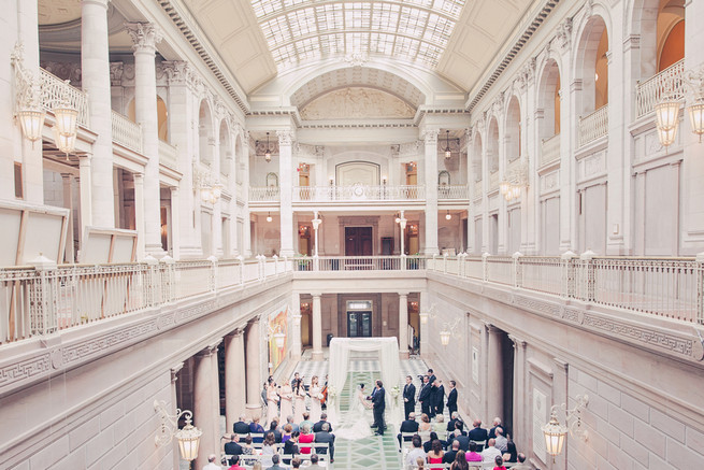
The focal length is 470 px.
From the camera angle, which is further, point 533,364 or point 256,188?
point 256,188

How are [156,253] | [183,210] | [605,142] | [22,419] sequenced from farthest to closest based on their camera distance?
1. [183,210]
2. [156,253]
3. [605,142]
4. [22,419]

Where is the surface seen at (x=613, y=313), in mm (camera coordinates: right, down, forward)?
(3516, 1056, 6297)

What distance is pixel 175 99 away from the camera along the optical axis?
1689cm

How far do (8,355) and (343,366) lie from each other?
12.5 m

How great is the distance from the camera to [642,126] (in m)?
10.4

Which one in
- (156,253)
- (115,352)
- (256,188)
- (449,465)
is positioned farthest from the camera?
(256,188)

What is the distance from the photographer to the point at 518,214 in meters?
19.3

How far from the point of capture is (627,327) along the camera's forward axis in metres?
5.84

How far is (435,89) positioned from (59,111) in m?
22.3

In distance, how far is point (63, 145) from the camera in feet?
26.7

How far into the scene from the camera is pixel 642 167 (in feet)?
34.5

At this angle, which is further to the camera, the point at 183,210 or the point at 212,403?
the point at 183,210

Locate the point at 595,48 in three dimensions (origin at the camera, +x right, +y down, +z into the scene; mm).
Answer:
(7043, -5367, 13500)

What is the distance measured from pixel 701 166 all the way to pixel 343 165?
24657 mm

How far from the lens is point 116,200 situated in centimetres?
1734

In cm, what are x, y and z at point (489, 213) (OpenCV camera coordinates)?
(692, -108, 2353)

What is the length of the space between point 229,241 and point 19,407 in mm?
19094

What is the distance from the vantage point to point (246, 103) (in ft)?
83.5

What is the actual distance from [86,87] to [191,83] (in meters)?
6.67

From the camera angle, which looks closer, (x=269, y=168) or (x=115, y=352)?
(x=115, y=352)

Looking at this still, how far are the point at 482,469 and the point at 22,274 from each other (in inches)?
337

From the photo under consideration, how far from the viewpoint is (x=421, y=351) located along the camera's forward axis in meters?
25.5
